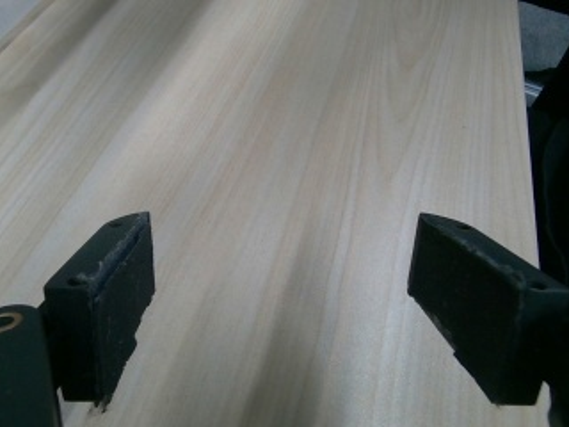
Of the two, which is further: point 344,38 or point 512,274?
point 344,38

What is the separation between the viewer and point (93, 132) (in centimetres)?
16.1

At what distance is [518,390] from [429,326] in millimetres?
75

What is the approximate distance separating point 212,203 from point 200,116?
48mm

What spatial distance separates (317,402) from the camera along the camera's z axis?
125 mm

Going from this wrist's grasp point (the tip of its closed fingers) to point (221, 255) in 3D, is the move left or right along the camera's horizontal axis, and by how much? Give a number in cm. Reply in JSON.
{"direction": "left", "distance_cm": 2.3}

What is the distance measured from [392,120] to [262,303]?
0.118 meters

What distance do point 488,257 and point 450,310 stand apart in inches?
0.65

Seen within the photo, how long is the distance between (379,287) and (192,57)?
0.472 feet

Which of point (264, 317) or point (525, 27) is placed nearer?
point (264, 317)

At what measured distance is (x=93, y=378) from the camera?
6.0cm

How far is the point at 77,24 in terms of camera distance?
0.631 feet

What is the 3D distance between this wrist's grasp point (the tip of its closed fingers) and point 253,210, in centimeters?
4.6

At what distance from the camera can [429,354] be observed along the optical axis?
14.1 centimetres

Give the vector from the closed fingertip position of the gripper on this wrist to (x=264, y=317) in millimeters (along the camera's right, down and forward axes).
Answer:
(-6, 29, 22)

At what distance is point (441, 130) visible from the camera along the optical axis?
0.665 ft

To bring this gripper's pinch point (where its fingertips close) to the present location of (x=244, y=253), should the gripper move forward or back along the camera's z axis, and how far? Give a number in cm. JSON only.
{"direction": "forward", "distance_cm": 3.3}

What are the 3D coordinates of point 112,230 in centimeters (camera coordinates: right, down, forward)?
(-3.5, 0.3, 7.6)

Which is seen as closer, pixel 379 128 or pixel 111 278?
pixel 111 278

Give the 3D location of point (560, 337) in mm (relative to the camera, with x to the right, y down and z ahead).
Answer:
(47, 21, 71)

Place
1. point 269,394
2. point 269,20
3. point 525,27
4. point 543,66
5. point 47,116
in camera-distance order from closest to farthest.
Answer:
point 269,394 < point 47,116 < point 269,20 < point 543,66 < point 525,27

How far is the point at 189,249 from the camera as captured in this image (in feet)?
0.468

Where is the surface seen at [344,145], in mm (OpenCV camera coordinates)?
(27, -32, 185)

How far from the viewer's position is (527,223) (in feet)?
0.598

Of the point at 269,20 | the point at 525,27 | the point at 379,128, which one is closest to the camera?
the point at 379,128

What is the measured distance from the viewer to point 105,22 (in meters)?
0.197

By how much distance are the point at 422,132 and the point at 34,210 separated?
179mm
